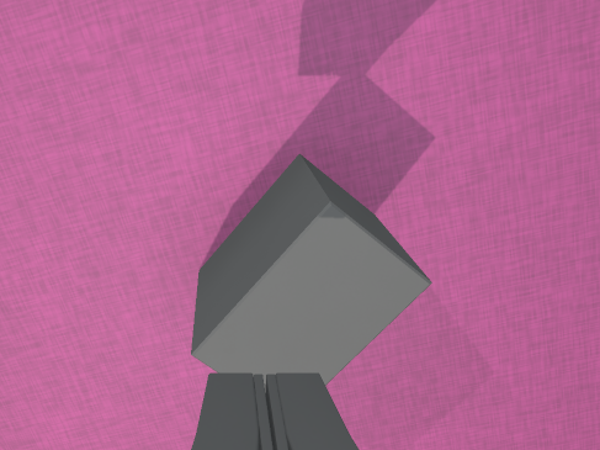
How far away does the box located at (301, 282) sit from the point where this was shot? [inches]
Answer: The box located at (301, 282) sits about 6.6 in away.
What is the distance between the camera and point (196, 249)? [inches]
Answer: Its depth is about 9.1 in.
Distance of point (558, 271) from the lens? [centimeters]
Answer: Its depth is about 26.1 cm.
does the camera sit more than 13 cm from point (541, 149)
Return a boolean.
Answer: True
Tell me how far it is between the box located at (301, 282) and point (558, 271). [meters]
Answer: Around 0.150 m, point to point.
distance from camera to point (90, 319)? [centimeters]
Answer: I'd say 23.6 cm.
